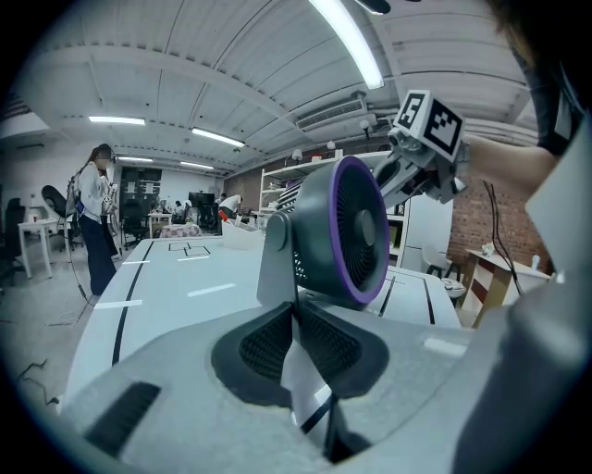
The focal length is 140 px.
(1) Give me the depth of the point at (187,134).
Solution: 2.65 m.
(2) Give me the depth of the point at (231,295).
Solution: 0.20 m.
(3) Give me the depth of the point at (316,235).
Solution: 0.09 m.
(4) Give me the depth of the point at (183,144).
Solution: 3.13 m.
(5) Give me the depth of the point at (342,150).
Solution: 1.98 m.
(6) Give me the depth of the point at (388,217).
Solution: 1.61 m.
(7) Give me the depth of the point at (248,143).
Solution: 3.50 m.
